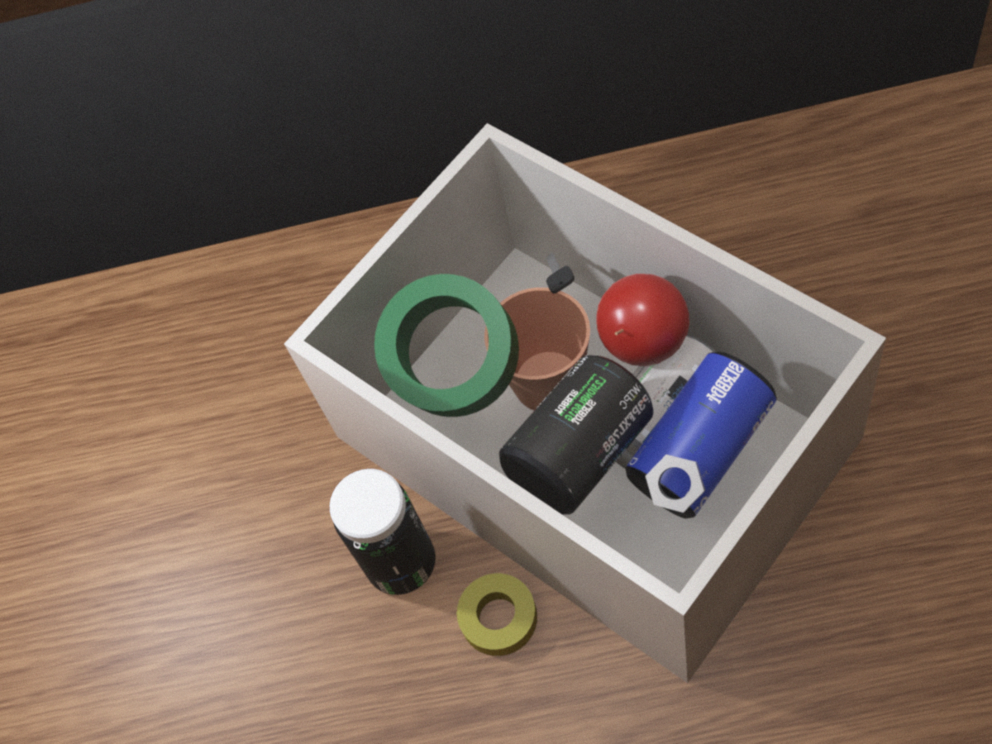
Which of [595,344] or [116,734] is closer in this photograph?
[116,734]

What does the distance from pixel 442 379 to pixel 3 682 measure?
459 millimetres

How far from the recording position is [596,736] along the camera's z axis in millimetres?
1018

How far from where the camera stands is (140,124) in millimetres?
1423

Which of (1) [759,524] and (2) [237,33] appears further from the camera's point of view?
(2) [237,33]

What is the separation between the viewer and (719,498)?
3.592ft

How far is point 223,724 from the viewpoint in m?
1.066

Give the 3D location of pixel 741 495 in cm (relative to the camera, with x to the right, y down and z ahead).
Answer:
(20.6, 10.4, 109.3)

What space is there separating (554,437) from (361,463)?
0.826 feet

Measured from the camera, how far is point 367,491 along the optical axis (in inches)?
39.43

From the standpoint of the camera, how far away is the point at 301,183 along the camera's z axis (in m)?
1.554

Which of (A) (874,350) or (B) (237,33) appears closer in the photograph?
(A) (874,350)

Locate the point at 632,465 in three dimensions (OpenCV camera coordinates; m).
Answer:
(0.106, 0.073, 1.011)

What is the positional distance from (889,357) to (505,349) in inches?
13.84

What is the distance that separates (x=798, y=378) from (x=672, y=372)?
103mm

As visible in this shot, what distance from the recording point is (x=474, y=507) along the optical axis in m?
1.037

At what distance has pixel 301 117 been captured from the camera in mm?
1458

